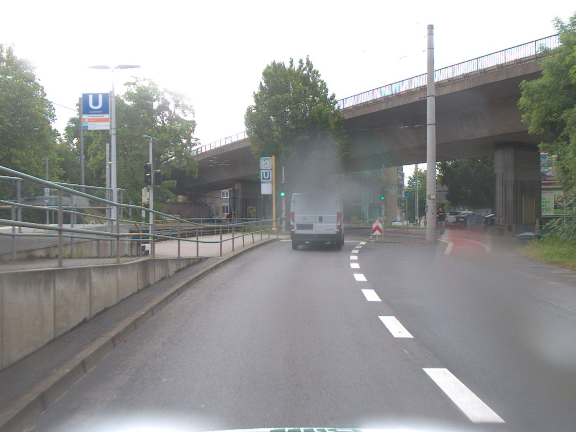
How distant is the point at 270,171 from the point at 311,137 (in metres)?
4.17

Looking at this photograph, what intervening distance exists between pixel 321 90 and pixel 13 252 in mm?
38077

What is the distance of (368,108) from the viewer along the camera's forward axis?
149 ft

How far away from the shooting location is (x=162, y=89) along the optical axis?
68.4m

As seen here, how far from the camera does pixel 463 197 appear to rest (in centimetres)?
6291

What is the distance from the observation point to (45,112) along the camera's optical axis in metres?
46.2

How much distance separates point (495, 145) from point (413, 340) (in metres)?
39.3

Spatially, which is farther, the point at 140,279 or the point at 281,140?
the point at 281,140

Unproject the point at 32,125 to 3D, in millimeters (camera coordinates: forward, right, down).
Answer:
(45291, -19928, -6735)

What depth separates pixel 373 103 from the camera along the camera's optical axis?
4574 centimetres

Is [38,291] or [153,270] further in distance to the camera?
[153,270]

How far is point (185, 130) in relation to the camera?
211 ft

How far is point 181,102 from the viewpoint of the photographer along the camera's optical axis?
233ft

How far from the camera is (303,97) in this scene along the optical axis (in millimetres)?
40758

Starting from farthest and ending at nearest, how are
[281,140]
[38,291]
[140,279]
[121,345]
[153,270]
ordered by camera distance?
[281,140] → [153,270] → [140,279] → [121,345] → [38,291]

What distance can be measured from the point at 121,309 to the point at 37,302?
260 cm

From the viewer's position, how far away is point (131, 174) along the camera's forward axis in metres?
64.4

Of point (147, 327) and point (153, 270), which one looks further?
point (153, 270)

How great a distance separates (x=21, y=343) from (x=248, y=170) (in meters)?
72.0

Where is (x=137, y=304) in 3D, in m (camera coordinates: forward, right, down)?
(8.65, -2.24, 1.25)

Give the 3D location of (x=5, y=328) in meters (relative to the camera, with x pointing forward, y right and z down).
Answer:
(4.83, -2.34, 0.89)

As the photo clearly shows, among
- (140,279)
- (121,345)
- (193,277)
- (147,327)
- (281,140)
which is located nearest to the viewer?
(121,345)

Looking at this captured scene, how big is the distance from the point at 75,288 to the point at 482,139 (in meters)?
39.8
